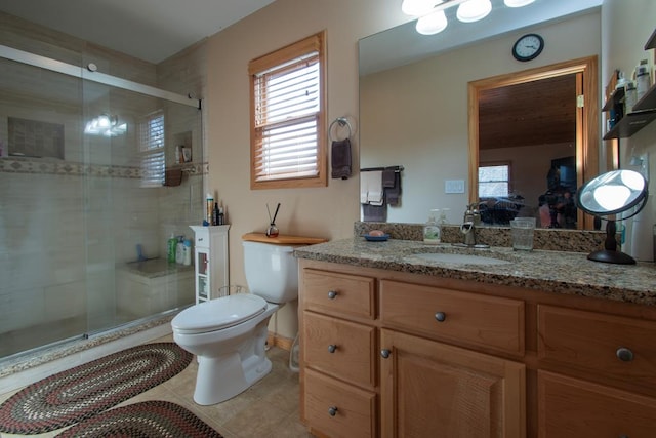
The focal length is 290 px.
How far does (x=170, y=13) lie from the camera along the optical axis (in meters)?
2.17

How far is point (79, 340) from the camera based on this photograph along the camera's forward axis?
1913mm

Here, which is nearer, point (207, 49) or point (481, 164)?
point (481, 164)

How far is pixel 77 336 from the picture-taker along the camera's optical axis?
1.96m

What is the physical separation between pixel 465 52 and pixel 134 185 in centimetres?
286

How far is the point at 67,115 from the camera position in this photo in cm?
238

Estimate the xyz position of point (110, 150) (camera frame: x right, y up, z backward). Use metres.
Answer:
(-1.93, 0.61, -2.59)

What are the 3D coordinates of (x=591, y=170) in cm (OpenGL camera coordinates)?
(103, 19, -114)

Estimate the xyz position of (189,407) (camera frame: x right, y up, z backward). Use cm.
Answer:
(-70, -95, -146)

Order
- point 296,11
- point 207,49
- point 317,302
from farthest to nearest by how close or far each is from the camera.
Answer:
point 207,49
point 296,11
point 317,302

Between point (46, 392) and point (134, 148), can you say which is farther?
point (134, 148)

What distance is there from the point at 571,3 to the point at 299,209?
63.9 inches

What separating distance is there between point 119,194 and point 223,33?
1.67m

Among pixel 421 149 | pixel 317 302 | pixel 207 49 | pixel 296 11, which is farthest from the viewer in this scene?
pixel 207 49

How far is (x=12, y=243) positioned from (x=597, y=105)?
358 cm

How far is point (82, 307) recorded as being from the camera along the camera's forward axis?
7.91 ft

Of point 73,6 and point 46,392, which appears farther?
point 73,6

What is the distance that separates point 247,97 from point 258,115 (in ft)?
0.63

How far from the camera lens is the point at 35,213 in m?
2.26

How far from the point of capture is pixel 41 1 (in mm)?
2016

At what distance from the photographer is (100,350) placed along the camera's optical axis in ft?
6.37

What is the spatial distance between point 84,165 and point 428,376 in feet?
9.76

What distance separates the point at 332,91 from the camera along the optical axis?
5.81 ft
